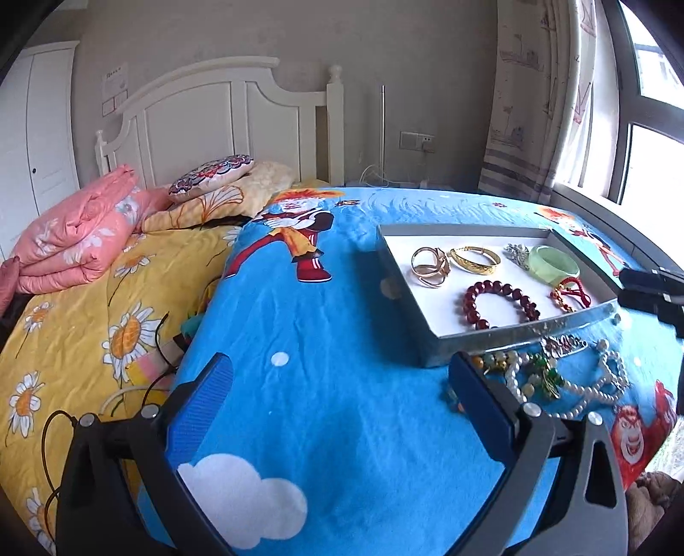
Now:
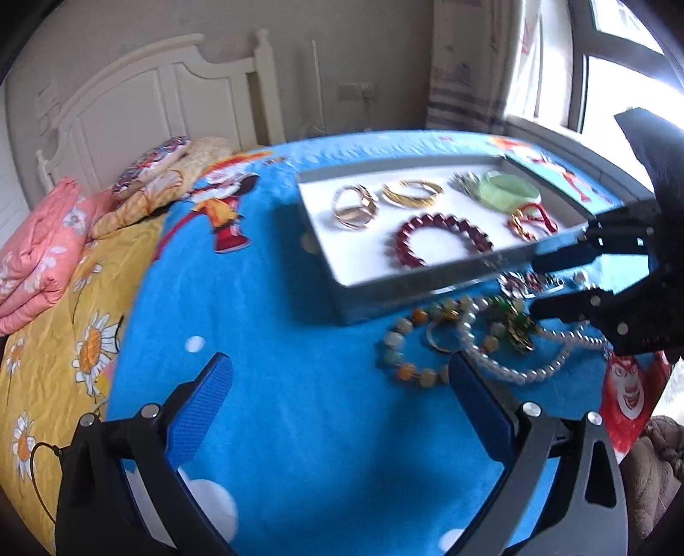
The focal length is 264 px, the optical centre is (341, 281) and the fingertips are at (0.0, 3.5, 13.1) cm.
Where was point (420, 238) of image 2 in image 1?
[482, 302]
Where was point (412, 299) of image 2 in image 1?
[476, 353]
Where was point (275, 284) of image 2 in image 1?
[359, 320]
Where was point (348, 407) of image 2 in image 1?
[418, 428]
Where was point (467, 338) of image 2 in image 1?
[512, 383]
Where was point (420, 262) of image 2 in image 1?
[484, 322]
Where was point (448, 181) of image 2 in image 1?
[503, 250]
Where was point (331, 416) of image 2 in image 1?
[404, 433]
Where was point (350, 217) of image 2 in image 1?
[426, 275]
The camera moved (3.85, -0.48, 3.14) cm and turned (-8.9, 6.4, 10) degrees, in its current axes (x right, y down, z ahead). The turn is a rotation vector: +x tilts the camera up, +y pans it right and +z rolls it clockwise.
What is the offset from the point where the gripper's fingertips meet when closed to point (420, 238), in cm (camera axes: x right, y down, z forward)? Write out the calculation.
Match in image 1: (482, 302)
Lens distortion: too large to triangulate
Depth ≈ 20.1 cm
Right of the camera ≈ 6.3 cm
Down from the camera ≈ -3.4 cm
Offset = (right, down, depth) - fingertips = (6.3, -3.4, 20.1) - (0.0, 3.5, 13.1) = (6.3, -6.9, 7.0) cm
If I closed now, would that point be between the fingertips? no
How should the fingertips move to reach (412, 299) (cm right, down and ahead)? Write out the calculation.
Match in image 1: (476, 353)
Lens distortion: too large to triangulate
Depth ≈ 14.9 cm
Right of the camera ≈ 4.2 cm
Down from the camera ≈ 1.0 cm
Offset = (right, down, depth) - fingertips = (4.2, 1.0, 14.9) - (0.0, 3.5, 13.1) = (4.2, -2.5, 1.8) cm
If I closed now, would that point be between the fingertips? no
